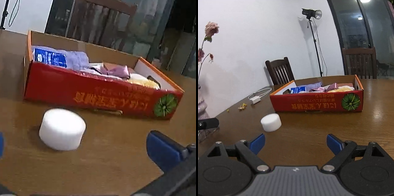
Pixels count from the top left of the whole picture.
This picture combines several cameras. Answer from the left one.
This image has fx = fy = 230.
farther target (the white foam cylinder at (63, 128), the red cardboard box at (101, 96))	red cardboard box
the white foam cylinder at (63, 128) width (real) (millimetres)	56
